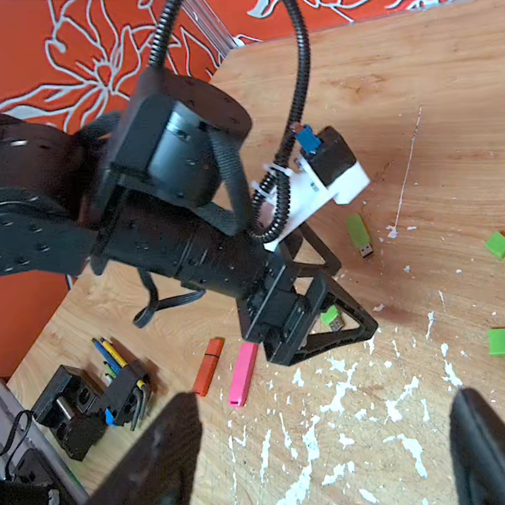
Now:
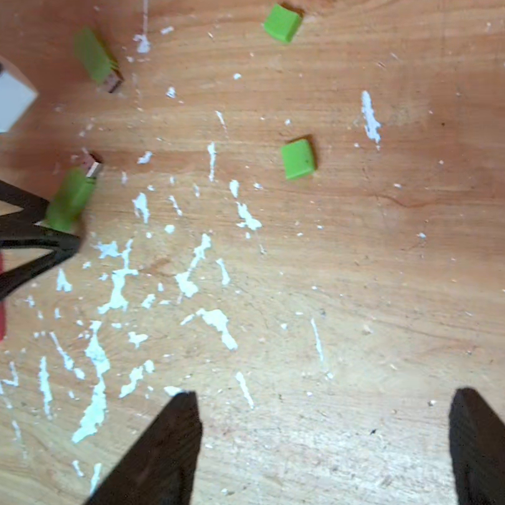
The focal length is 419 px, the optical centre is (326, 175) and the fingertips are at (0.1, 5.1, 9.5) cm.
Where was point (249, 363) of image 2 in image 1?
[435, 493]
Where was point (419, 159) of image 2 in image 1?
out of view
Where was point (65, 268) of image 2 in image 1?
[302, 369]
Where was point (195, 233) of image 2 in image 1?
[407, 373]
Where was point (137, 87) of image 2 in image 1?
[383, 259]
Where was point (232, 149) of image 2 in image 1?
[447, 320]
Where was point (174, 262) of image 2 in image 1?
[386, 390]
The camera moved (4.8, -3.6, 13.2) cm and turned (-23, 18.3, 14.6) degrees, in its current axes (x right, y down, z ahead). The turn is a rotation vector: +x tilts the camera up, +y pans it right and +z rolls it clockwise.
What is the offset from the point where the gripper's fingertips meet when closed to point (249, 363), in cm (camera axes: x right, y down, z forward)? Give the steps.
Match in image 1: (435, 493)
Lens distortion: small, but non-square pixels can throw off triangulation
Depth ≈ 23.7 cm
Right of the camera ≈ -4.4 cm
Down from the camera ≈ 9.9 cm
From the fingertips = (right, down, depth) − fingertips = (-4.4, 9.9, 23.7) − (0.1, 5.1, 9.5) = (-4.5, 4.8, 14.2) cm
Between the fingers? no
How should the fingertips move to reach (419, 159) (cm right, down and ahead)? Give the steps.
Match in image 1: out of view, so can't triangulate
Depth ≈ 22.1 cm
Right of the camera = (x − centre x) × depth / focal length = (419 − 326) × 22.1 / 419 = 4.9 cm
Down from the camera = (y − centre y) × depth / focal length = (159 − 175) × 22.1 / 419 = -0.8 cm
From the fingertips = (right, down, depth) − fingertips = (4.9, -0.8, 22.1) − (0.1, 5.1, 9.5) = (4.8, -5.9, 12.6) cm
Between the fingers? no
